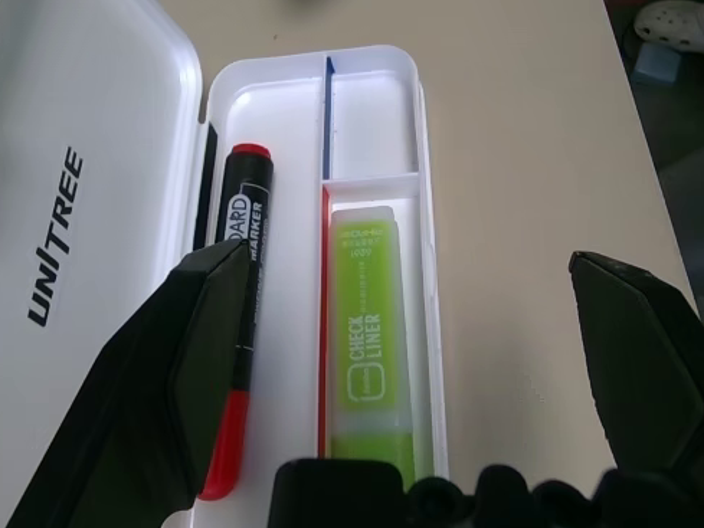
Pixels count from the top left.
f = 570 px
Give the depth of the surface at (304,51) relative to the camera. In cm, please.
about 25.8 centimeters
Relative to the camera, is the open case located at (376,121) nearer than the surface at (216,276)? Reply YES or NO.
NO
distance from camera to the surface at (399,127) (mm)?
about 231 millimeters
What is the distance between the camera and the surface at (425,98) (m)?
about 0.237 meters
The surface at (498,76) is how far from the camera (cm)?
about 23.6 centimeters
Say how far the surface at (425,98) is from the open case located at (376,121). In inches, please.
about 0.9 inches
